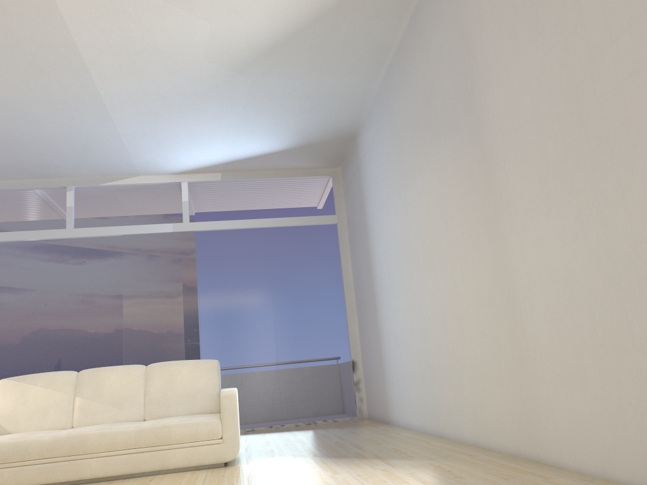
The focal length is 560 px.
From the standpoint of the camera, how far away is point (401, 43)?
5170 mm

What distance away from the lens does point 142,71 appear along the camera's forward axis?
5349 mm

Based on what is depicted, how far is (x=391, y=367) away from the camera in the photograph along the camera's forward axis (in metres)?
6.18

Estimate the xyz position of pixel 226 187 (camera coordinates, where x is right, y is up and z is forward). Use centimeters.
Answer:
(-146, 83, 842)

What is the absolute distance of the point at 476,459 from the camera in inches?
137

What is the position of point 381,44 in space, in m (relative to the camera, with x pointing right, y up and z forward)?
(0.55, 1.87, 5.30)

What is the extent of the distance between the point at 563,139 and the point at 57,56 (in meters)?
4.35

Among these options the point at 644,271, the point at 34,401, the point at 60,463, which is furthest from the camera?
the point at 34,401

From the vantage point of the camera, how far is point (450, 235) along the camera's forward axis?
14.0ft

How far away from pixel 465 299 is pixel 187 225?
15.8 feet

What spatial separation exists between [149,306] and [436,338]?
4.31 meters

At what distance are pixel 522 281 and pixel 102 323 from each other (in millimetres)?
11479

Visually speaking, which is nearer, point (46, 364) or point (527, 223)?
point (527, 223)

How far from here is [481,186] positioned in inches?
146

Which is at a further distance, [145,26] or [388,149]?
[388,149]

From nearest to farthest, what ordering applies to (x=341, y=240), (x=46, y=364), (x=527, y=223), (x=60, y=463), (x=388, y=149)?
(x=527, y=223)
(x=60, y=463)
(x=388, y=149)
(x=341, y=240)
(x=46, y=364)

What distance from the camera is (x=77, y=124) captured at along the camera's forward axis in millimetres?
6258

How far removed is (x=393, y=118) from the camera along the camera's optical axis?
18.2 ft

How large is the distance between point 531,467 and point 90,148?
602cm

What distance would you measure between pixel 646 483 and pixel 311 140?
223 inches

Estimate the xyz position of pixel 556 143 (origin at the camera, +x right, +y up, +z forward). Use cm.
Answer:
(118, 50, 283)

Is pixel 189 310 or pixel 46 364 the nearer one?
pixel 189 310

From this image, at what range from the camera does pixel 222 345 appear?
24.6 ft
